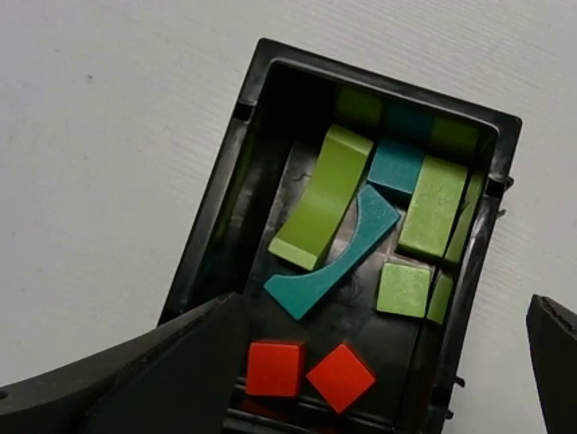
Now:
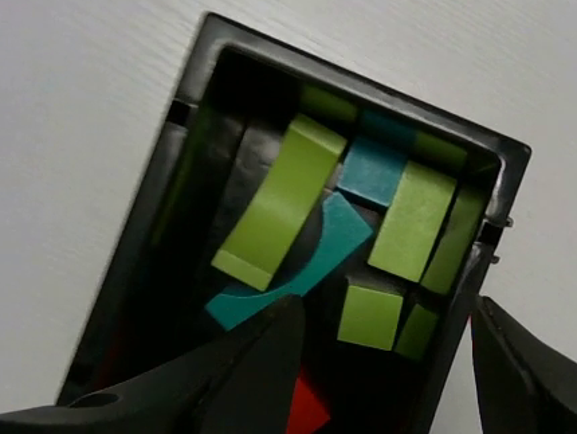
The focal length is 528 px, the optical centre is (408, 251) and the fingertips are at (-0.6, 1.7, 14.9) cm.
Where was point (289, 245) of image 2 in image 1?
[333, 230]
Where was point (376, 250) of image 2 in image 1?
[404, 231]
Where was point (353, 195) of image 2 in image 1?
[381, 186]
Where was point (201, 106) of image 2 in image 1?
[257, 110]
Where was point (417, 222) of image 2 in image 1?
[438, 205]
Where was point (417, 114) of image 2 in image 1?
[430, 102]
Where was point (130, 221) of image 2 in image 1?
[201, 212]
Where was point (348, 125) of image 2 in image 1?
[374, 129]
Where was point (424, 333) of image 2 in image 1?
[445, 299]
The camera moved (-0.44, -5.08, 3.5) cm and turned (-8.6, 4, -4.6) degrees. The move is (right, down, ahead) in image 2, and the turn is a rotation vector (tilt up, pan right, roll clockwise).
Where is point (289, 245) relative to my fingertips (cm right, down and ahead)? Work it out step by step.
Match in image 1: (333, 230)
Lens distortion: small
Corrected for the turn = (333, 230) rotated by (8.6, -4, 4.6) degrees = (298, 141)
Disparity in y = 141 − 245 = -104 px
Pixels from centre = 141 − 251 = -110 px
Depth = (focal length × move down − pixels from centre × move ahead) / disparity = (528 × (-5.08) − (-110) × 3.5) / (-104) = (-2682.24 − (-385)) / (-104) = -2297.24 / (-104) = 22.1 cm
Right of the camera = (x − centre x) × depth / focal length = (289 − 408) × 22.1 / 528 = -5.0 cm
Down from the camera = (y − centre y) × depth / focal length = (245 − 251) × 22.1 / 528 = -0.3 cm
From the fingertips = (right, down, depth) − fingertips = (-5.0, -0.3, 22.1) − (-0.6, 1.7, 14.9) = (-4.4, -2.0, 7.2) cm
Between the fingers? no
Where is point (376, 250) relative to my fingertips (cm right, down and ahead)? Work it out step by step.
Match in image 1: (404, 231)
Lens distortion: small
Corrected for the turn = (404, 231) rotated by (8.6, -4, 4.6) degrees = (372, 149)
Disparity in y = 149 − 250 = -101 px
Pixels from centre = 149 − 251 = -102 px
Depth = (focal length × move down − pixels from centre × move ahead) / disparity = (528 × (-5.08) − (-102) × 3.5) / (-101) = (-2682.24 − (-357)) / (-101) = -2325.24 / (-101) = 23.0 cm
Right of the camera = (x − centre x) × depth / focal length = (376 − 408) × 23.0 / 528 = -1.4 cm
Down from the camera = (y − centre y) × depth / focal length = (250 − 251) × 23.0 / 528 = 0.0 cm
From the fingertips = (right, down, depth) − fingertips = (-1.4, 0.0, 23.0) − (-0.6, 1.7, 14.9) = (-0.8, -1.7, 8.1) cm
Between the fingers? no
